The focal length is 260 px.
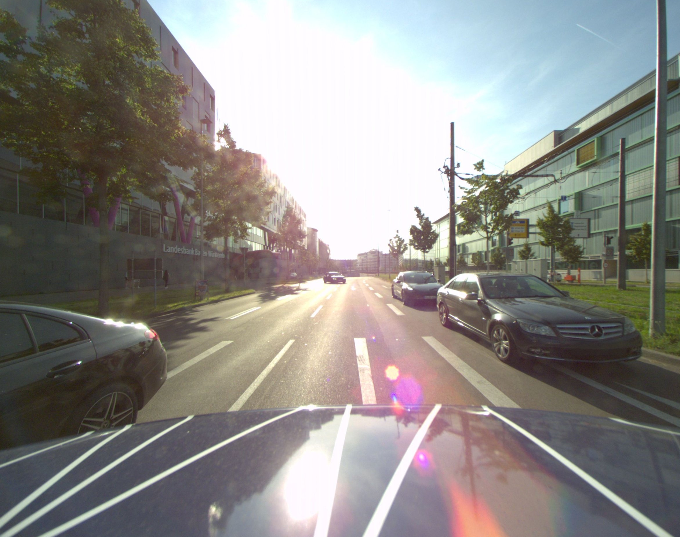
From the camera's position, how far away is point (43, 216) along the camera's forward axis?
1939 centimetres

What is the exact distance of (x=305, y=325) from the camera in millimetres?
8226

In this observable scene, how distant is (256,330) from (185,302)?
9120 millimetres

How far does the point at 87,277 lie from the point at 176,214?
42.5 feet

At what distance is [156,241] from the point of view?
27.7m

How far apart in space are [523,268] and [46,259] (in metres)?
37.1

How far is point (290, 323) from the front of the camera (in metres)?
8.71

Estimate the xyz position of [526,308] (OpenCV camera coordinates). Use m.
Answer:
(3.26, 0.69, 4.47)

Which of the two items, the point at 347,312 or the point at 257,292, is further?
the point at 257,292

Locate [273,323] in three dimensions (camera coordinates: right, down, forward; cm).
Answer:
(-211, 180, 859)

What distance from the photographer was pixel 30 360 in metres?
2.03

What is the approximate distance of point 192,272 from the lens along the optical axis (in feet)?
110

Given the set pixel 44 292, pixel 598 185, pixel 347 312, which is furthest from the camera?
pixel 598 185

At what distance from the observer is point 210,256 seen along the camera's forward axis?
37811mm

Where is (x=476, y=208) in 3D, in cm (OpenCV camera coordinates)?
(604, -263, 1143)

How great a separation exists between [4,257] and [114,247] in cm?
714

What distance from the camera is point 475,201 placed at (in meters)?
11.6

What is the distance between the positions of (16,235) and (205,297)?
12236 mm

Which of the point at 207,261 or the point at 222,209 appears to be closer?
the point at 222,209

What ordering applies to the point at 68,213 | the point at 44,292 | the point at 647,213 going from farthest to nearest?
the point at 647,213 > the point at 68,213 > the point at 44,292

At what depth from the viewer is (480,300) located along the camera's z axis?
478 centimetres

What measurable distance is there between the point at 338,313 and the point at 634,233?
38.1 metres

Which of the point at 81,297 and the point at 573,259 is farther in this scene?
the point at 573,259
